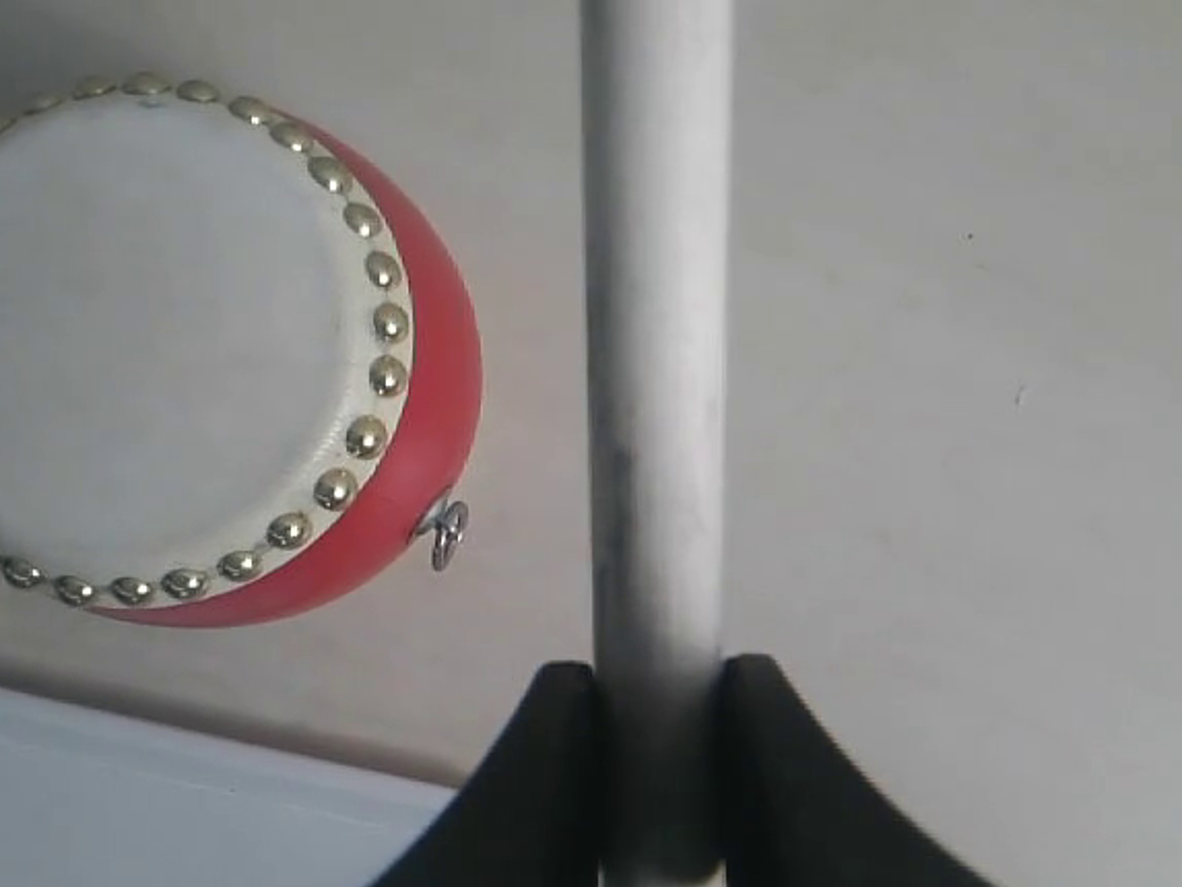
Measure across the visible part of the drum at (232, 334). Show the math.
Actual size ≈ 12.5 cm
Edges: (232, 95), (232, 623)
Size in pixels = 623 − 95 = 528 px
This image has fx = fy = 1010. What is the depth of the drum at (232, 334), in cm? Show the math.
Depth = focal length × actual size / size in pixels = 1010 × 12.5 / 528 = 23.9 cm
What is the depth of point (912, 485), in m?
0.326
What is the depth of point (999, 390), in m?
0.328
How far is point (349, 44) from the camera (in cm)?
33.9
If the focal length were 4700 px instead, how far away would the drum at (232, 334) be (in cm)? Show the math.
Depth = focal length × actual size / size in pixels = 4700 × 12.5 / 528 = 111.3 cm
